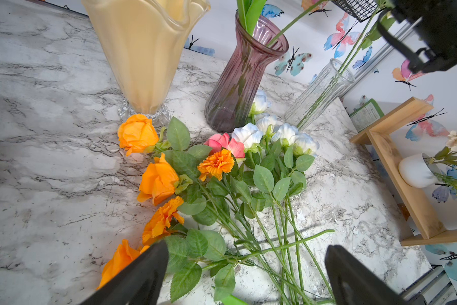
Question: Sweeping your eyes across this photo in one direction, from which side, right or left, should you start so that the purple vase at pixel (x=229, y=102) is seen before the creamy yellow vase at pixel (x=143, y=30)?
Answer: right

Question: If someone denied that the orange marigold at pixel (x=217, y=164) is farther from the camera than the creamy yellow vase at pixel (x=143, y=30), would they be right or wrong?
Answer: wrong

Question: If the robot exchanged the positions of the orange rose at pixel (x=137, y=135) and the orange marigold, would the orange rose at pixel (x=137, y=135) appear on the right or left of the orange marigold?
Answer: right

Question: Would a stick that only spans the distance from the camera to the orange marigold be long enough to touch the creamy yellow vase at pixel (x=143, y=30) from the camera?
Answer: yes

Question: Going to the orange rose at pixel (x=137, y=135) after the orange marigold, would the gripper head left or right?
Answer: left

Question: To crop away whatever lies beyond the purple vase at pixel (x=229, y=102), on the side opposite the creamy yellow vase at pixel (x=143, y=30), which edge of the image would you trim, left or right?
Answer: right

